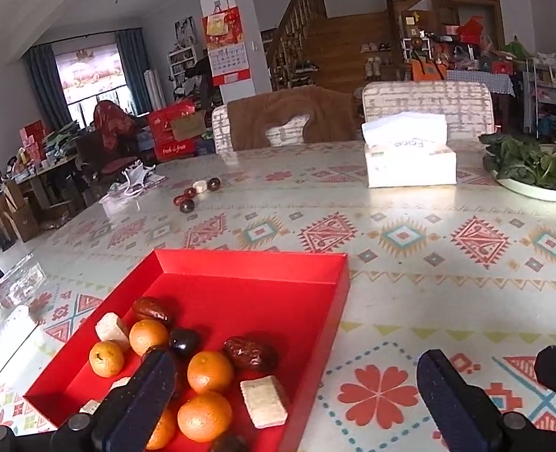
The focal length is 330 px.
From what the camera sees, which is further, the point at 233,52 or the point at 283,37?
the point at 283,37

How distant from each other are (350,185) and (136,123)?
3602 millimetres

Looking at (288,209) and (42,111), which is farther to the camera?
(42,111)

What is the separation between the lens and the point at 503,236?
12.25 inches

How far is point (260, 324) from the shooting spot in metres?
0.275

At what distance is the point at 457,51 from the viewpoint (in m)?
2.432

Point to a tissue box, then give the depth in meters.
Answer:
(409, 158), 0.444 meters

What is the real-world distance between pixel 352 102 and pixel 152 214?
0.688m

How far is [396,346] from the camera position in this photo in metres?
0.225

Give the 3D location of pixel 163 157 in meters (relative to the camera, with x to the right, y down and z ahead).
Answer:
(-1.051, -0.644, 2.827)

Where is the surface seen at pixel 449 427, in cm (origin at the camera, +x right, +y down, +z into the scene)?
(4.9, 5.7, 7.1)

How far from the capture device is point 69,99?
478.6cm

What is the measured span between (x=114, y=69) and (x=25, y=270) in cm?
679.6

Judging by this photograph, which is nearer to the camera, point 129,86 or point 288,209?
point 288,209

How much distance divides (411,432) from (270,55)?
3447 mm

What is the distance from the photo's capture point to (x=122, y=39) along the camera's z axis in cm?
564.7

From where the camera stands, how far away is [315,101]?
3.135ft

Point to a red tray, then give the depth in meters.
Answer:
(298, 269), 0.309 meters

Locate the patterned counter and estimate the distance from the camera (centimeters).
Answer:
[431, 243], 33.1 centimeters

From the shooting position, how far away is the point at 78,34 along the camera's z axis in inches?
183.86
